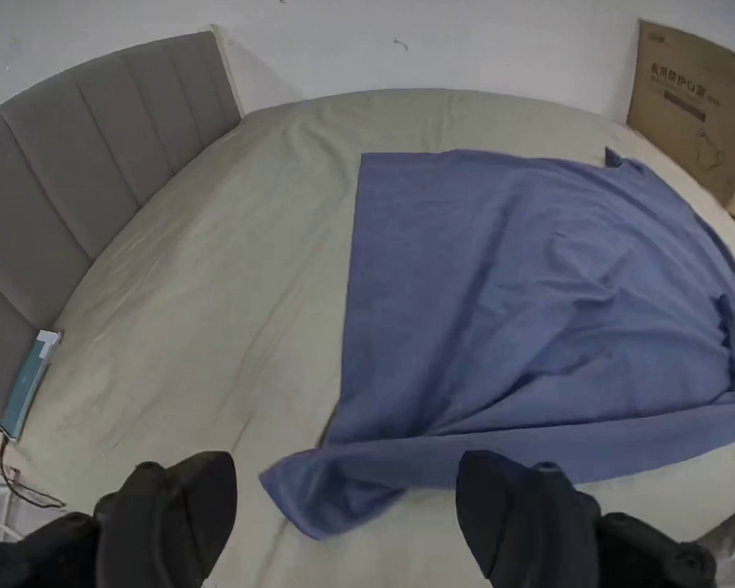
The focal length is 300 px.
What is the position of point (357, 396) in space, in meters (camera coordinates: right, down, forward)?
(-0.006, 0.066, 0.184)

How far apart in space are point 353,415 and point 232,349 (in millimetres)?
114

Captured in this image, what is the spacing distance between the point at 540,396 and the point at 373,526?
0.430ft

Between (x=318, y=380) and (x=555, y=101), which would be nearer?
(x=318, y=380)

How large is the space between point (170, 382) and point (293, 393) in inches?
4.40

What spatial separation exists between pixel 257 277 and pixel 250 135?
571 mm

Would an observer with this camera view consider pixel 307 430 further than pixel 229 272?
No

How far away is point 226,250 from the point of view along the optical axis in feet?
1.032

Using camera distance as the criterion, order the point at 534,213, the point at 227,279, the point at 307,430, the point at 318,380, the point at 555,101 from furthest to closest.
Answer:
the point at 555,101
the point at 534,213
the point at 227,279
the point at 318,380
the point at 307,430

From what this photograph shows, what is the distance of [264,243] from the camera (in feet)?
1.025

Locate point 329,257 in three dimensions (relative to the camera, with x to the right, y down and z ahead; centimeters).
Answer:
(-3.6, -3.5, 28.4)

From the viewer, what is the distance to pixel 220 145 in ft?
2.119

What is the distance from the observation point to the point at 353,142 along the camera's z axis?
0.497 meters

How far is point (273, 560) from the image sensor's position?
4.49 inches

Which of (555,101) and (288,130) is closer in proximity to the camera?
(288,130)

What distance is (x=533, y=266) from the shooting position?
0.851ft

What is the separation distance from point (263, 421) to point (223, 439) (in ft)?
0.103

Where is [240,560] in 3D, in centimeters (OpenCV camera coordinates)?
(-7.0, 15.0, 11.2)

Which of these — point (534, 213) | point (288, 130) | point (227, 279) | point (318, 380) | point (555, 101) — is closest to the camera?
point (318, 380)

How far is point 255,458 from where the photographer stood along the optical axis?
159mm

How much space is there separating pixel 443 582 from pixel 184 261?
38.6 centimetres

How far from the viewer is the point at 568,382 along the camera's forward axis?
0.174 m

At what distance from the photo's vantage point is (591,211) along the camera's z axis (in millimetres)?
321
